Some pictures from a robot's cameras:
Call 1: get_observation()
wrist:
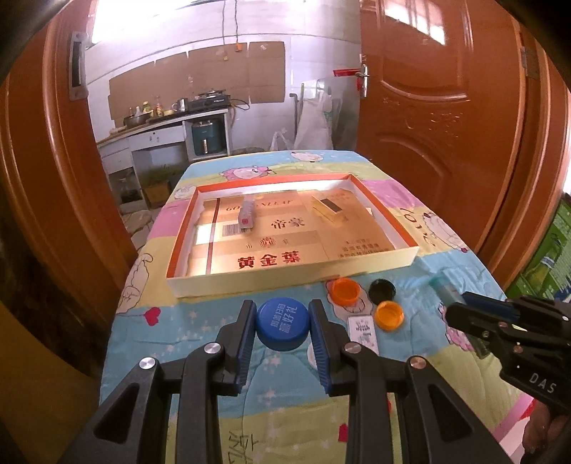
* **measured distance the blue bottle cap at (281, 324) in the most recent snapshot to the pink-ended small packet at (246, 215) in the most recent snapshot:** 22.0 cm
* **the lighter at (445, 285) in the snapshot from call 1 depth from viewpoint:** 13.1 cm
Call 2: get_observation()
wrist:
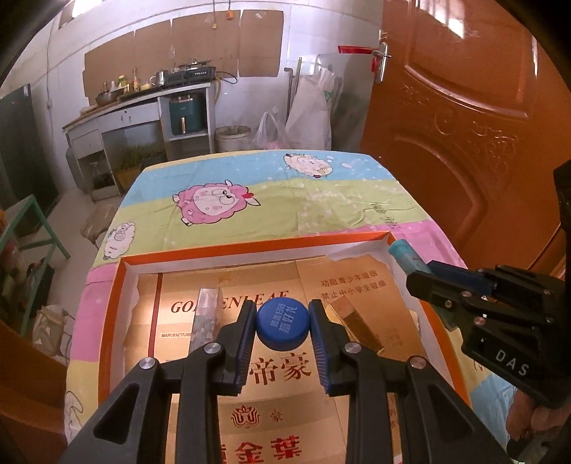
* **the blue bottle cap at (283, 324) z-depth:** 10.8 cm
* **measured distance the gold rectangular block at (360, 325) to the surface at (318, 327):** 9.1 cm
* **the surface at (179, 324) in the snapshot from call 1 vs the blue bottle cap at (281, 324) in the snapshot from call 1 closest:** the blue bottle cap at (281, 324) in the snapshot from call 1
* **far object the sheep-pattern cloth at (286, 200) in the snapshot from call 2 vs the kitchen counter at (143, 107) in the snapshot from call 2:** the kitchen counter
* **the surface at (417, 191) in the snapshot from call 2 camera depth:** 61.3 cm
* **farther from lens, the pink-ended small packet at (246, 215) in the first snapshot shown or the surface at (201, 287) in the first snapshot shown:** the pink-ended small packet at (246, 215) in the first snapshot shown
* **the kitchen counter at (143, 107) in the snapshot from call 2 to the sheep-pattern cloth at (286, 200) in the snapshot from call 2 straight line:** 137.0 cm
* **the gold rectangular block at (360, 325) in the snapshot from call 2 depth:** 16.7 cm
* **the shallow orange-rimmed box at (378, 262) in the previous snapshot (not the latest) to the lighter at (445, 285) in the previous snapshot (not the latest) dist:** 10.9 cm
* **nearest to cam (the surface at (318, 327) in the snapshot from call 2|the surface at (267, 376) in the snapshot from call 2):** the surface at (318, 327) in the snapshot from call 2
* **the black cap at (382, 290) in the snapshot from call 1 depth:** 21.9 cm
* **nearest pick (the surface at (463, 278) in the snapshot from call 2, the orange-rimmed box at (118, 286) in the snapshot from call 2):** the surface at (463, 278) in the snapshot from call 2
